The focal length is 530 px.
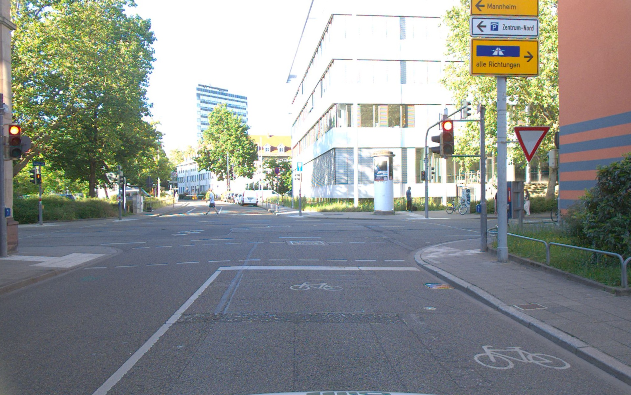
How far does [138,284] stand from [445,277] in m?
5.81

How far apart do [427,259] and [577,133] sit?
7376 mm

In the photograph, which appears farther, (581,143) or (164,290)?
(581,143)

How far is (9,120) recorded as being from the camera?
14.4 meters

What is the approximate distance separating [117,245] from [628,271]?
1455cm

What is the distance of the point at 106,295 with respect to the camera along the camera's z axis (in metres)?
8.65

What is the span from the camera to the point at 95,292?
900 centimetres

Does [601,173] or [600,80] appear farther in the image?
[600,80]

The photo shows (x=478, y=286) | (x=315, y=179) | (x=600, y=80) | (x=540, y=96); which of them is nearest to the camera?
(x=478, y=286)

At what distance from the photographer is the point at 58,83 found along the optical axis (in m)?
31.9

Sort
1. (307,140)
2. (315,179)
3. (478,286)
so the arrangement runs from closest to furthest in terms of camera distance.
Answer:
(478,286) < (315,179) < (307,140)

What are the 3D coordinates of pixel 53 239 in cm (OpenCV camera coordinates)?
(-1011, 163, 2011)

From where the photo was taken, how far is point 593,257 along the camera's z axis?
9522 millimetres

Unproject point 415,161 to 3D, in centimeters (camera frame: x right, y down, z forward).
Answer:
(1016, -331, 5673)

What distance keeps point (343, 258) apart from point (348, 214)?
23664 mm

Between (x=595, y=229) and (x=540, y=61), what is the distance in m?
3.79

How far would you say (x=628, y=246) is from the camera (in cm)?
896

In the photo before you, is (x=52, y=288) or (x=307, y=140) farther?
(x=307, y=140)

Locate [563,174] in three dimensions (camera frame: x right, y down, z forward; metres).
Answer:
(7.87, -0.60, 17.19)

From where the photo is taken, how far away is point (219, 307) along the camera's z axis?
23.9 ft

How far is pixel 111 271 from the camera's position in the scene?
1175cm

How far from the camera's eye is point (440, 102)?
48.2 metres

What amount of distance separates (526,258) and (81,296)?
840 centimetres
